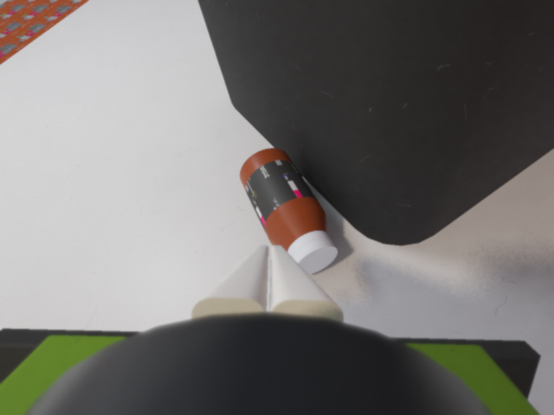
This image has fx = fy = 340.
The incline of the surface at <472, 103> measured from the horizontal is 90°.
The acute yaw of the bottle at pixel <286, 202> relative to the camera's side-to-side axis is 67°.
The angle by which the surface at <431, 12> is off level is 90°.
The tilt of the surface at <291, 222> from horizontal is 30°.
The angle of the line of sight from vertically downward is 37°.
